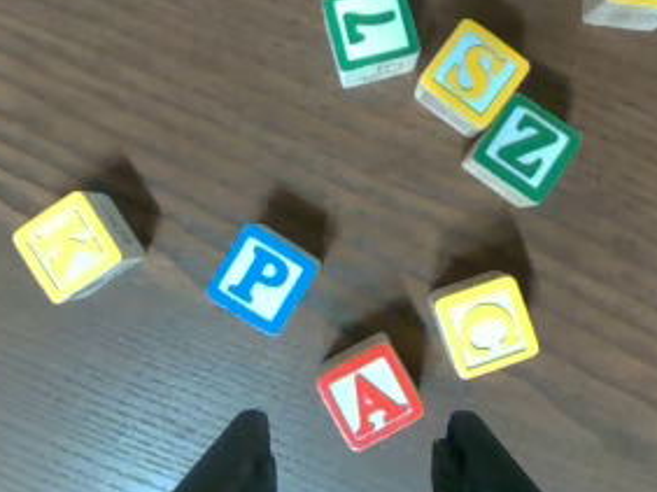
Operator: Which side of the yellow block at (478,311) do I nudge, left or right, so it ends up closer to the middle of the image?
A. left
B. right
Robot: B
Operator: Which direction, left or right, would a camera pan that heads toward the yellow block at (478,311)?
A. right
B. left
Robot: A
